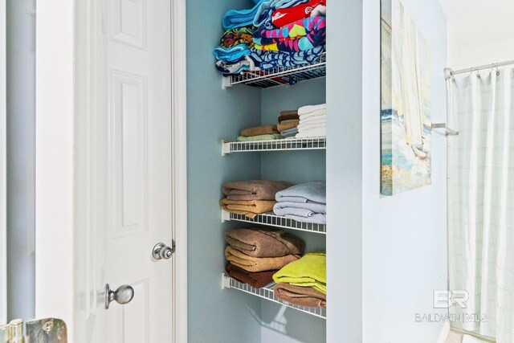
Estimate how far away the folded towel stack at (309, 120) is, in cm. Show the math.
Endpoints: (311, 105), (311, 137)
Physical size ≈ 13.9 cm
Size in the image = 137 - 105 = 32 px
Focal length ≈ 310 px
Depth = focal length · physical size / size in the image = 310 · 13.9 / 32 = 134.7 cm
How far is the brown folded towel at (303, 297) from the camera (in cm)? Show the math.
Endpoints: (273, 291), (326, 299)
Physical size ≈ 22.2 cm
Size in the image = √((326 - 273)² + (299 - 291)²) = 54 px
Depth = focal length · physical size / size in the image = 310 · 22.2 / 54 = 127.4 cm
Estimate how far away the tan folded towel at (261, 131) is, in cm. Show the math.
Endpoints: (239, 132), (277, 129)
Physical size ≈ 18.6 cm
Size in the image = √((277 - 239)² + (132 - 129)²) = 38 px
Depth = focal length · physical size / size in the image = 310 · 18.6 / 38 = 151.7 cm
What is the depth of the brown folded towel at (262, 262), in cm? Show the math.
Endpoints: (224, 249), (298, 259)
Physical size ≈ 35.6 cm
Size in the image = √((298 - 224)² + (259 - 249)²) = 75 px
Depth = focal length · physical size / size in the image = 310 · 35.6 / 75 = 147.1 cm
